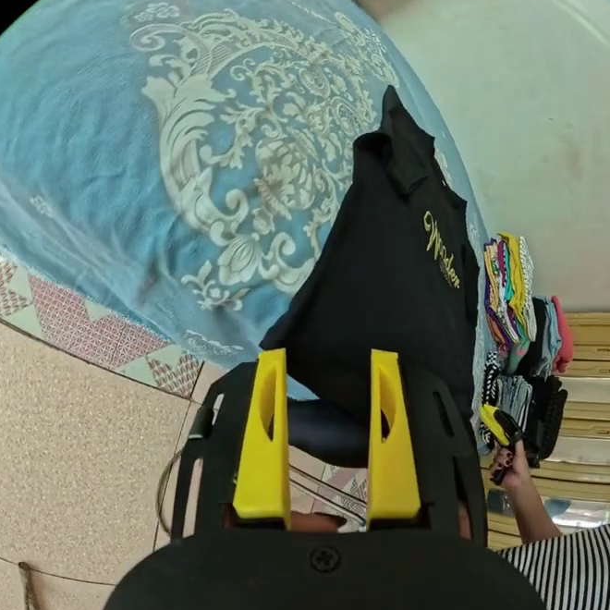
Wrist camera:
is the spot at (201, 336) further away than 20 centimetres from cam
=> yes
